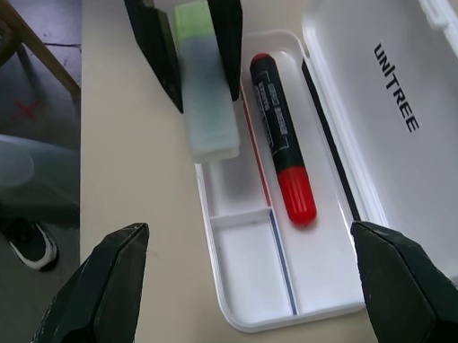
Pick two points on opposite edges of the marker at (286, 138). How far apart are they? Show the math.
Real span ≈ 1.6 cm
Edges: (270, 143), (296, 136)
Span in the image = √((296 − 270)² + (143 − 136)²) = 27 px
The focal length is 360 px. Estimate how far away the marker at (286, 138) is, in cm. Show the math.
Distance = focal length × real span / span in the image = 360 × 1.6 / 27 = 21.3 cm
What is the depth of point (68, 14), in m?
1.272
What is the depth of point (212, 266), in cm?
19.7
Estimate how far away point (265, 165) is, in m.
0.218
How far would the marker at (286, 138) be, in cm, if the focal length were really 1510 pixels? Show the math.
Distance = focal length × real span / span in the image = 1510 × 1.6 / 27 = 89.5 cm
